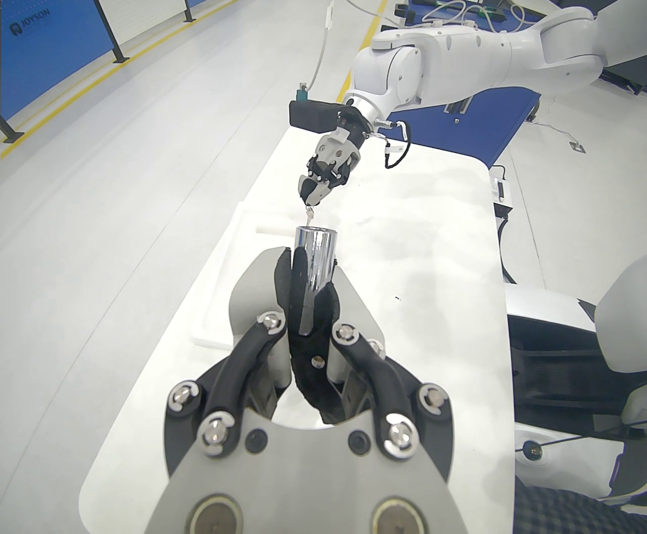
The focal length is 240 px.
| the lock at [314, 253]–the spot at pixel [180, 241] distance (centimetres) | 135 |
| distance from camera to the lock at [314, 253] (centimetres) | 12 |
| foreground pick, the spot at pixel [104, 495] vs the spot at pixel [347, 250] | spot at pixel [104, 495] |
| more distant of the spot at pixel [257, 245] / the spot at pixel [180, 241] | spot at pixel [180, 241] |
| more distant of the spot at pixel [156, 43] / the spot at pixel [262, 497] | spot at pixel [156, 43] |
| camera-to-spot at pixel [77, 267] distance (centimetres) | 119 |
